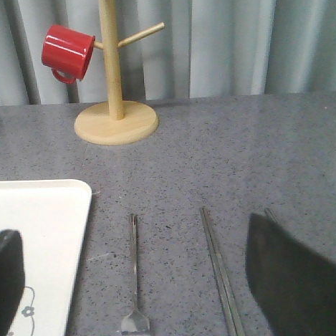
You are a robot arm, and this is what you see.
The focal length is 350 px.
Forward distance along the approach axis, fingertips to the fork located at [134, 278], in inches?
7.5 in
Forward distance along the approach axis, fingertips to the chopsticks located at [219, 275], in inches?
7.5 in
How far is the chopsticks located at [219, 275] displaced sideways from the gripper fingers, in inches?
Right: 3.3 in
